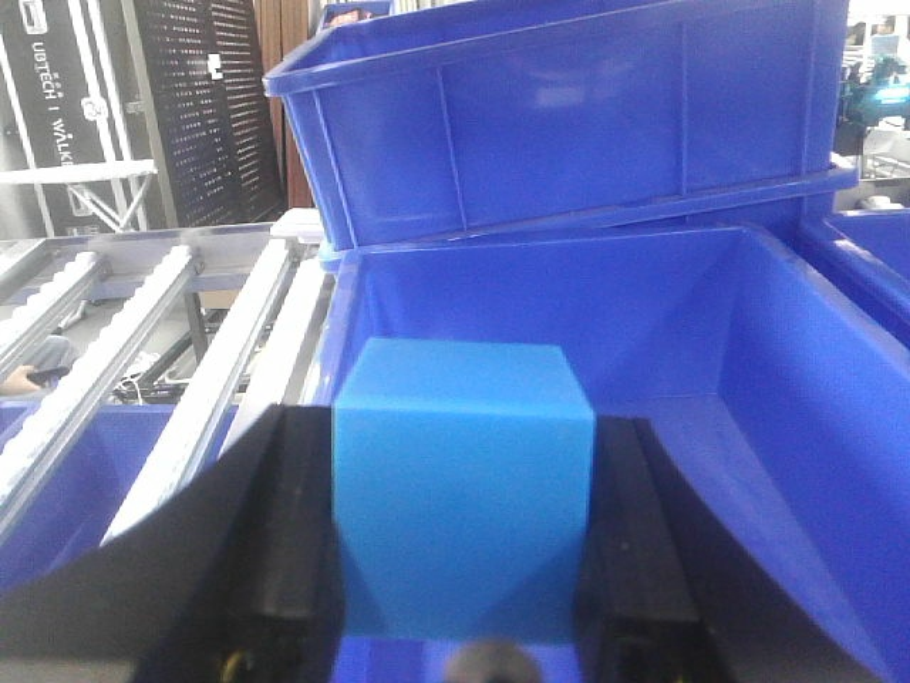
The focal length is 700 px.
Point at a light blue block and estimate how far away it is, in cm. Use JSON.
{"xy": [462, 493], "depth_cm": 9.9}
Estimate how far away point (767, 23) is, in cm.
54.0
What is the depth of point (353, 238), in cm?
61.0
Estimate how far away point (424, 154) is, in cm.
58.0
